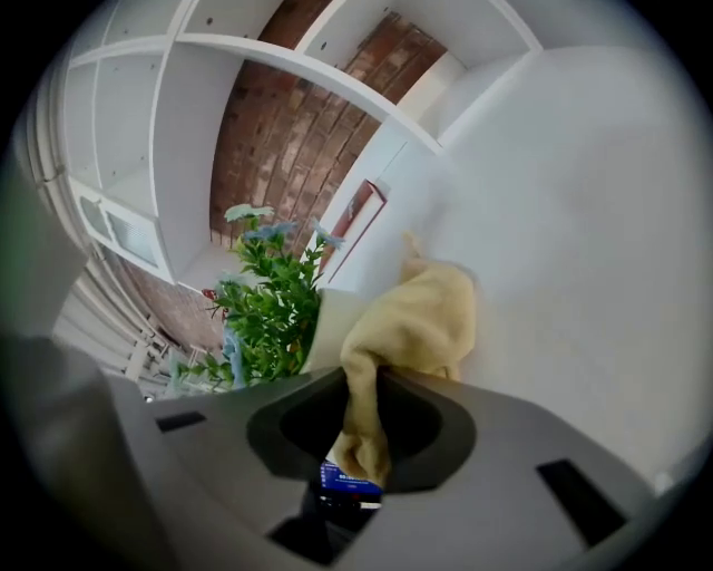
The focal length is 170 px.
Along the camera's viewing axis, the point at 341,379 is 0.09 metres out.
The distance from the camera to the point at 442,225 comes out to 0.16 metres.
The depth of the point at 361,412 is 0.09 metres.
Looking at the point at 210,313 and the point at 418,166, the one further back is the point at 210,313.
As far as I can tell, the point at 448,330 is 0.11 metres from the camera.
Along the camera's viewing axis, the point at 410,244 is 0.20 metres out.
